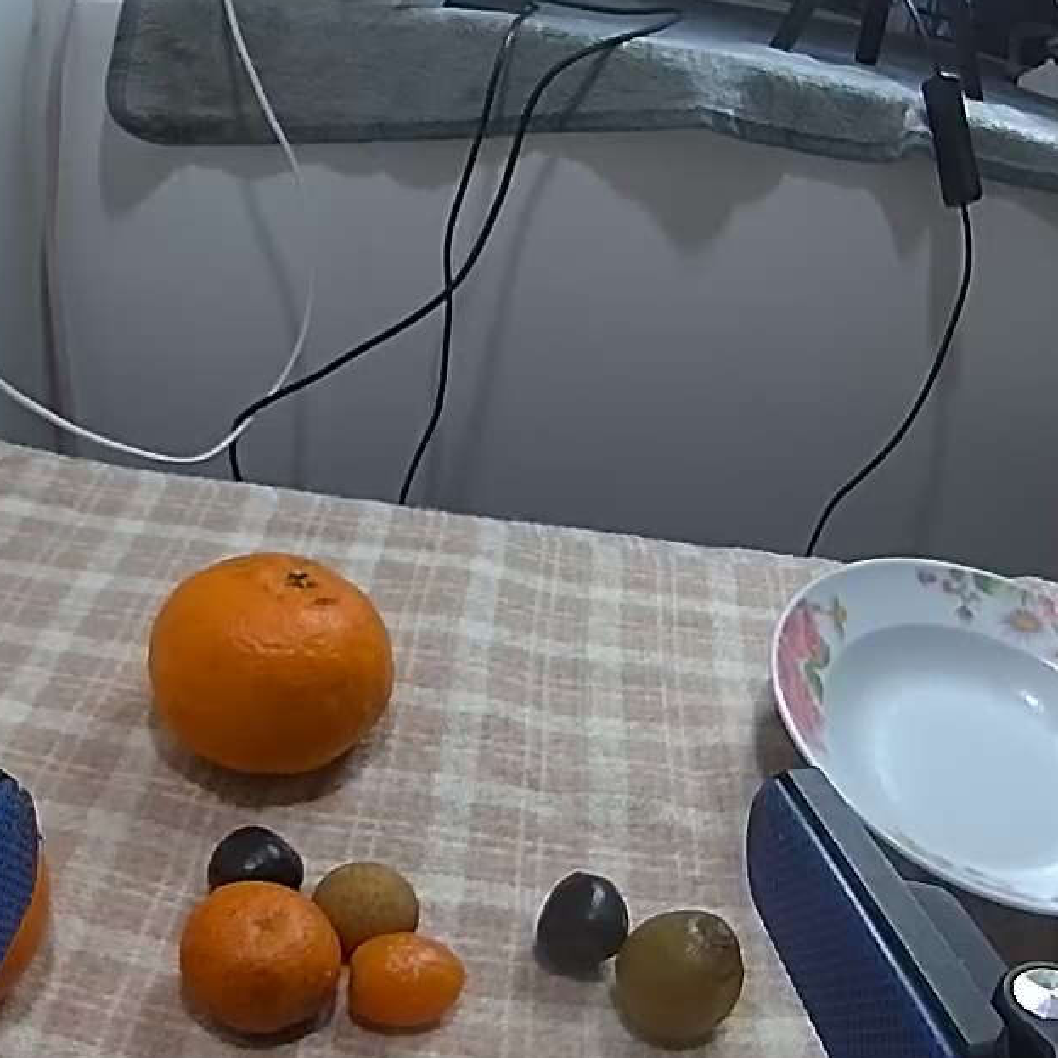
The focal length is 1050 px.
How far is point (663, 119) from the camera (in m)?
0.487
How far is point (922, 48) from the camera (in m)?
0.482
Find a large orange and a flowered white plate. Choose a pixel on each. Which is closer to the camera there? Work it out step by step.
Large orange: pixel (265, 654), depth ≈ 29.2 cm
Flowered white plate: pixel (1002, 737), depth ≈ 33.7 cm
Compare the depths: 29.2 < 33.7
Closer: large orange
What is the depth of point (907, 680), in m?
0.358
